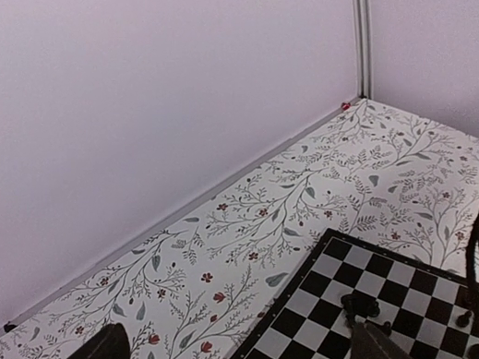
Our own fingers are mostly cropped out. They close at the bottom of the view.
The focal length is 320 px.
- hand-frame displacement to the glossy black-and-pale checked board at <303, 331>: right by 7 centimeters, then down by 21 centimeters, then forward by 16 centimeters
